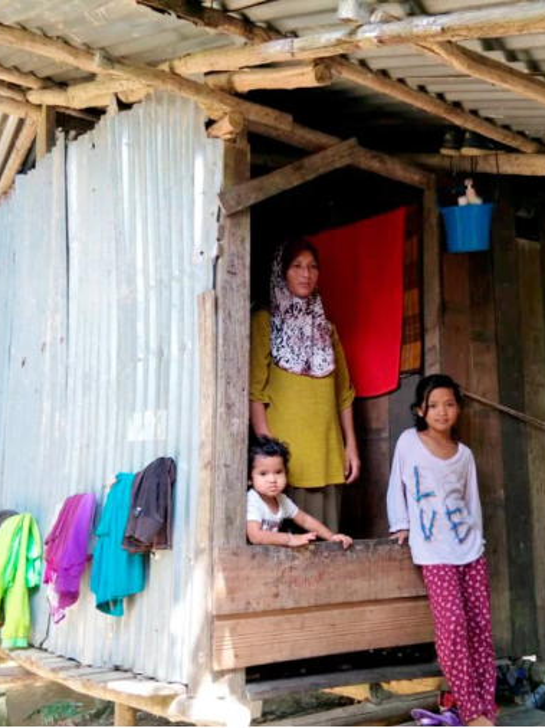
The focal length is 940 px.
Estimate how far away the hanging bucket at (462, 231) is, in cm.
531.6
